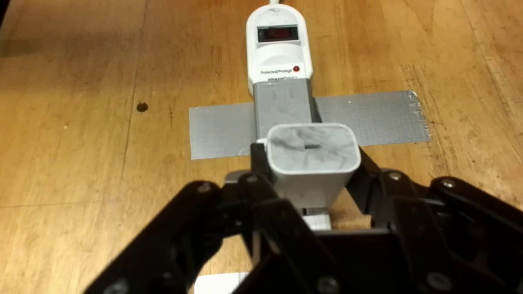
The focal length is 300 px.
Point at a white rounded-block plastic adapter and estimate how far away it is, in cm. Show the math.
Location: (313, 150)
Edges: (270, 167), (360, 163)
Size in pixels = √((360 - 270)² + (167 - 163)²) = 90 px
Physical size ≈ 4.2 cm
Depth = focal length × physical size / size in pixels = 300 × 4.2 / 90 = 14.0 cm
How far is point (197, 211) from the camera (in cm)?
10.1
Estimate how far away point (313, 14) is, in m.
0.29
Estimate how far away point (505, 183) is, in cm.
21.9
